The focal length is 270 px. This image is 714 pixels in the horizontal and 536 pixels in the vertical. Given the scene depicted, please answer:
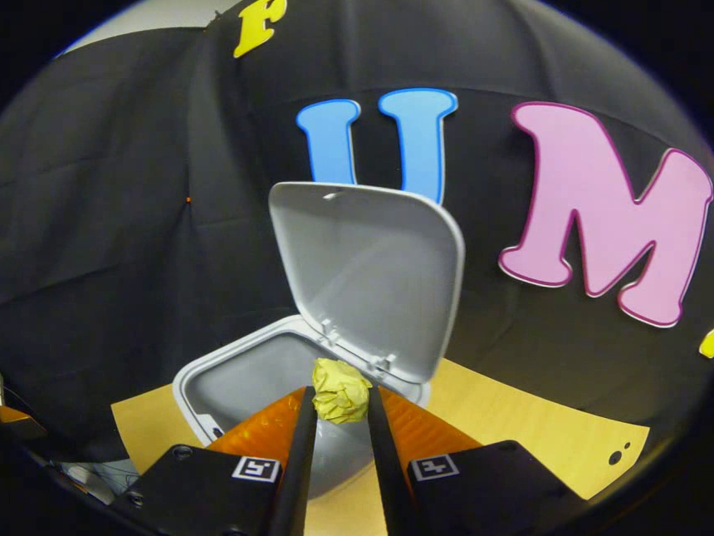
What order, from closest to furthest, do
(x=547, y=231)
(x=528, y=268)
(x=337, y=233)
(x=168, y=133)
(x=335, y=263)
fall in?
1. (x=337, y=233)
2. (x=335, y=263)
3. (x=547, y=231)
4. (x=528, y=268)
5. (x=168, y=133)

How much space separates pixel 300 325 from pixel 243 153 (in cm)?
54.8

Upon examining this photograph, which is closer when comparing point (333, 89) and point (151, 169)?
point (333, 89)

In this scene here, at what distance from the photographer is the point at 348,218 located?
188 millimetres

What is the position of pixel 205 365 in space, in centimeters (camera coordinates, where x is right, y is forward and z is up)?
(-15.5, 22.6, -11.4)

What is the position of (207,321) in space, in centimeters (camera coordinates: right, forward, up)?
(-48.6, 75.1, -19.5)

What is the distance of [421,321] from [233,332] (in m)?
0.784

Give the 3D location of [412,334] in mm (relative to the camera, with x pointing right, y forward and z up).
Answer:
(45, 205, -60)

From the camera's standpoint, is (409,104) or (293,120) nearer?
(409,104)

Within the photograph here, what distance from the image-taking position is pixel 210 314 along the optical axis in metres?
0.741

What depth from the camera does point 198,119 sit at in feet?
1.530

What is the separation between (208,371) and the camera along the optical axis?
0.232 m

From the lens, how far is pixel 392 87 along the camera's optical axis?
0.343m

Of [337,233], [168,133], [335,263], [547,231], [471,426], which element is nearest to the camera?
[337,233]

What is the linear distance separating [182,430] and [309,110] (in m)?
0.806

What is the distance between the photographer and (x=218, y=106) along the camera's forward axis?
493 millimetres

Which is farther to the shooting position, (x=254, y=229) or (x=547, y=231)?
(x=254, y=229)

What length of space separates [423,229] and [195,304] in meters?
0.796

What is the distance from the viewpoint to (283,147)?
1.733 ft

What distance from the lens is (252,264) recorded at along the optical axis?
698 mm

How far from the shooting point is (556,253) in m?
0.320

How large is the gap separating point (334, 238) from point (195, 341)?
0.851 m

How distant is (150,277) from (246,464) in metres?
0.821
